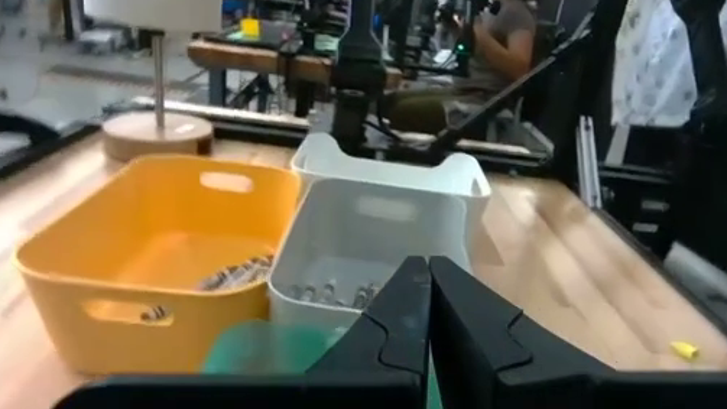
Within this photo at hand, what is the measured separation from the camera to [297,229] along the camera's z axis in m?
0.38

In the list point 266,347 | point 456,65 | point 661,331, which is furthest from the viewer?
point 456,65

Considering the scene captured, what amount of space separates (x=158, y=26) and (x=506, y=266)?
480 millimetres

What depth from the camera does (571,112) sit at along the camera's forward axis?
2.397ft

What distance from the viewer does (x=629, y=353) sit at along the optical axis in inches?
15.00

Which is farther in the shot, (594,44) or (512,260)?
(594,44)

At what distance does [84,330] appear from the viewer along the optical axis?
280 mm

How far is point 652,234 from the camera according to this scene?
805 mm

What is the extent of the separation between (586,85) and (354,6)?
37.8cm

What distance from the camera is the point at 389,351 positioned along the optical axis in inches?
2.49

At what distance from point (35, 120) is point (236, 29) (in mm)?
1710

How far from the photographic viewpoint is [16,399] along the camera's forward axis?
280mm

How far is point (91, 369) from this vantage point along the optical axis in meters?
0.30

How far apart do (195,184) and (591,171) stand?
58.7 cm

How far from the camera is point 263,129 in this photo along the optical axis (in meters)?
0.77

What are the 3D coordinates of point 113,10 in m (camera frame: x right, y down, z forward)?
(-0.284, -0.220, 0.540)

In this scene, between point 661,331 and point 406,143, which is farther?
point 406,143

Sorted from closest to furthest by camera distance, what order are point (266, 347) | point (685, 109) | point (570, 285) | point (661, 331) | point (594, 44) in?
1. point (266, 347)
2. point (661, 331)
3. point (570, 285)
4. point (594, 44)
5. point (685, 109)

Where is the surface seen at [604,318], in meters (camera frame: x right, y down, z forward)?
(0.225, 0.106, 0.424)

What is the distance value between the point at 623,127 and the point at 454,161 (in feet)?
8.21

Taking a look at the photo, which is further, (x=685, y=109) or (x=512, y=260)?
(x=685, y=109)

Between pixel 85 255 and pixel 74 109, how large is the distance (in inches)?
144.67

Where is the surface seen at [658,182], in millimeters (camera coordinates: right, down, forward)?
(505, -37, 771)
